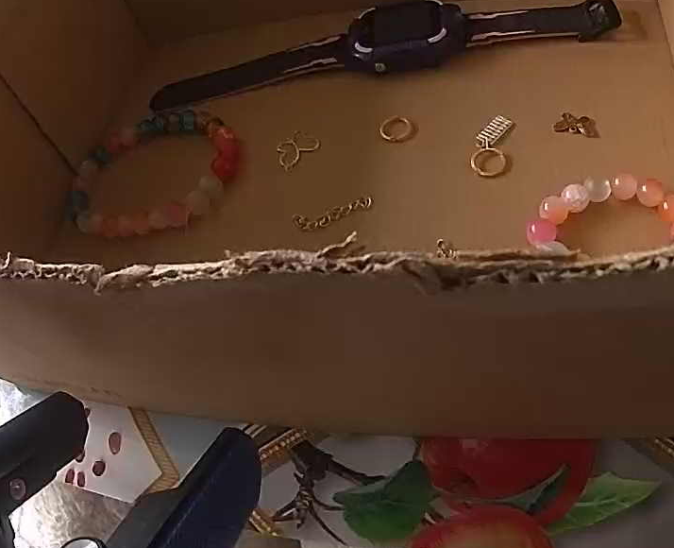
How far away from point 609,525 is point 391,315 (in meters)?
0.108

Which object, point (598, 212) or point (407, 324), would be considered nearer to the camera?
point (407, 324)

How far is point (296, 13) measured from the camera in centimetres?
28.7

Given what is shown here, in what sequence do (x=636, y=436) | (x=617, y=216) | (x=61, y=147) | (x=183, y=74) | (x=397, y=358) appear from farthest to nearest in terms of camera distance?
(x=183, y=74) > (x=61, y=147) > (x=617, y=216) > (x=636, y=436) > (x=397, y=358)

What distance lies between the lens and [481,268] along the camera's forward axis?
69 mm

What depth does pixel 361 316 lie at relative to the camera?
0.085 metres

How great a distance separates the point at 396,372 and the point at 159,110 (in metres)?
0.226

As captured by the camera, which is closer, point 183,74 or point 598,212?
point 598,212

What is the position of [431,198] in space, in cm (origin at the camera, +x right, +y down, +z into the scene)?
(3.4, -2.7, 20.8)

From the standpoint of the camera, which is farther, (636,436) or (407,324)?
(636,436)

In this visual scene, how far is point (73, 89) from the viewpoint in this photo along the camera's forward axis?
0.266 meters

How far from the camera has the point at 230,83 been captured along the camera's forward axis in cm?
27.2

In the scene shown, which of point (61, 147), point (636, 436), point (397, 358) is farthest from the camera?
point (61, 147)

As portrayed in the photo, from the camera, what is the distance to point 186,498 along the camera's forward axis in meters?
0.091

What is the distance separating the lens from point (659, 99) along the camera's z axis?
198 millimetres

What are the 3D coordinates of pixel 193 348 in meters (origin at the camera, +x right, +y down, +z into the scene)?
(-0.030, 0.015, 0.115)

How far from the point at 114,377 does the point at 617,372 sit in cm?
13.2

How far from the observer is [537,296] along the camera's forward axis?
0.070 metres

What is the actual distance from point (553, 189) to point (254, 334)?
13.6 centimetres

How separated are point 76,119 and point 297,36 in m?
0.121

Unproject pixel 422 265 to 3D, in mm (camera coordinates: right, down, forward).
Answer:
(10, -1, 70)

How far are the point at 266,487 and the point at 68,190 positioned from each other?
184 millimetres

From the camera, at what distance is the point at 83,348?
5.24 inches
